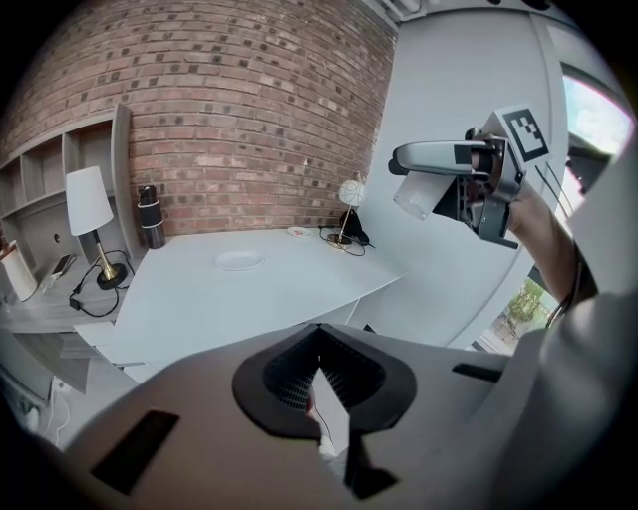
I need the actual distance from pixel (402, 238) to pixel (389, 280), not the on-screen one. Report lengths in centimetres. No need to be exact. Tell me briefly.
Roughly 42 centimetres.
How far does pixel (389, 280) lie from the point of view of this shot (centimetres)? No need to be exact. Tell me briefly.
64 centimetres from the camera.
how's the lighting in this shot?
bright daylight, a bit blown out at the window
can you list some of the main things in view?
brick wall, white table, plate, two lamps, shelves, black bottle, another gripper
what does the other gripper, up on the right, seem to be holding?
something whitish and translucent, like a cup
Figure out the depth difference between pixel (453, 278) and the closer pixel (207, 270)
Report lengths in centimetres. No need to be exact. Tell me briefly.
Around 24 centimetres deeper.
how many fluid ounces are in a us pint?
16 fluid ounces
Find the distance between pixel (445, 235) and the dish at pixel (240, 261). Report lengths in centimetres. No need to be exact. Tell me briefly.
About 103 centimetres apart.
